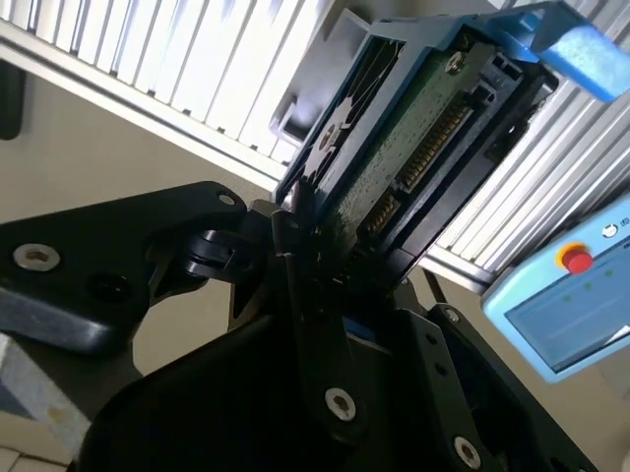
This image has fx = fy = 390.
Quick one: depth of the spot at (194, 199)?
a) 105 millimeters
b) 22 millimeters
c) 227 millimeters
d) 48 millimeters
a
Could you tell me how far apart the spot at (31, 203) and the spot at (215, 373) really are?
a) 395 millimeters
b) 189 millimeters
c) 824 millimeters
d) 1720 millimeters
d
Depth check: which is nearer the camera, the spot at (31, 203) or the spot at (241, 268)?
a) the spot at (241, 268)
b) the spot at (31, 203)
a
